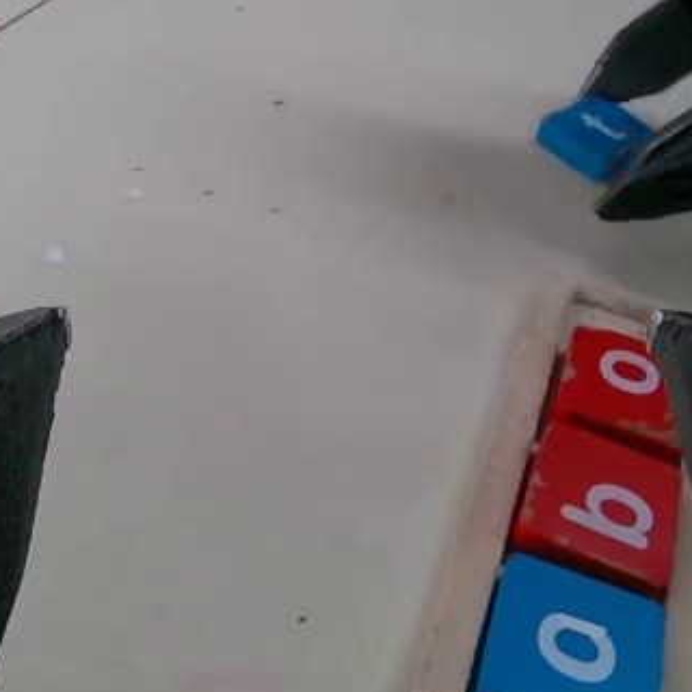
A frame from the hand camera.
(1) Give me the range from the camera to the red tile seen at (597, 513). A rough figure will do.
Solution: Approximately 18 cm.
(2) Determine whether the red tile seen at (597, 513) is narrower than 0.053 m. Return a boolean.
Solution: true
